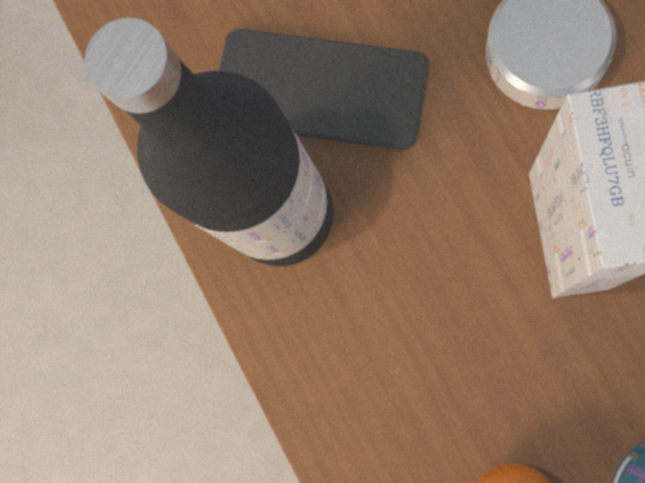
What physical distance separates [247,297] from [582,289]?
0.747 ft

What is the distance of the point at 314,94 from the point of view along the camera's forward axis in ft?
1.940

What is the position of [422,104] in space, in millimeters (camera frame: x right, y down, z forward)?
(72, -98, 588)

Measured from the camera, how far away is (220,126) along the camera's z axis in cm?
35.8

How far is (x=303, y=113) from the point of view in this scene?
0.590 metres

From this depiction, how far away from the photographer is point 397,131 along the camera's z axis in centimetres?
57.9

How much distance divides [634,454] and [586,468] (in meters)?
0.036

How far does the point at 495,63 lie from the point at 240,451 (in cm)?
111.5

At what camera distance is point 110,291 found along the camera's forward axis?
159.0 cm

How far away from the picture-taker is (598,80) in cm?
55.1

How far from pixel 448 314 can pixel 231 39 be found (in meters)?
0.254

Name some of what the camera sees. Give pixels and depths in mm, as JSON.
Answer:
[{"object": "can", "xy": [549, 49], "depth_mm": 546}, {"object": "phone", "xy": [335, 85], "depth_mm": 590}, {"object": "bottle", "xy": [213, 147], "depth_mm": 360}, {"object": "box", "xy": [603, 193], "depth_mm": 393}]

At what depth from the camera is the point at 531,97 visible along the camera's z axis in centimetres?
55.3

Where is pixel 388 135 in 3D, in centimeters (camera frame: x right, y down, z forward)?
(4.6, -7.5, 57.9)

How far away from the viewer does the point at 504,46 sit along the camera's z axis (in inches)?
21.67
